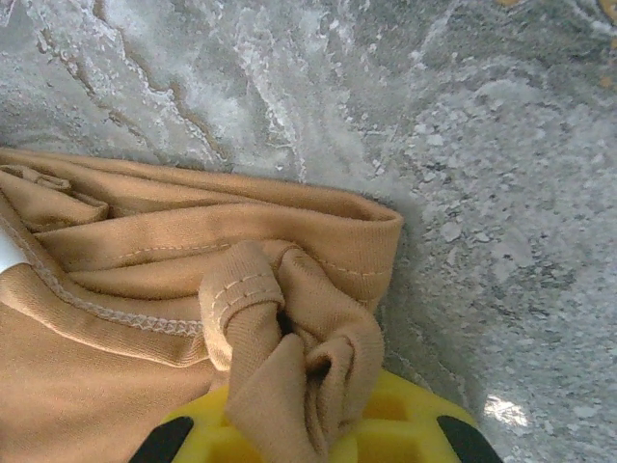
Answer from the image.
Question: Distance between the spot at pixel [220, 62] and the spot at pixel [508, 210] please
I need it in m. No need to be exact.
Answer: Approximately 0.07 metres

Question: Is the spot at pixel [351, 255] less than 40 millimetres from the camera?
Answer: No

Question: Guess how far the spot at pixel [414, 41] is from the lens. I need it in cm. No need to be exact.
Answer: Approximately 7 centimetres

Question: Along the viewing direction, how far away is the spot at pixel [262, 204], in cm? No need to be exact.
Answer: Approximately 9 centimetres

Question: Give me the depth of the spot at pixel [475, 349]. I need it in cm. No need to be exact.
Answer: Approximately 8 centimetres

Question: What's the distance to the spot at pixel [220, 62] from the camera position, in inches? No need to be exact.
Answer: Approximately 3 inches

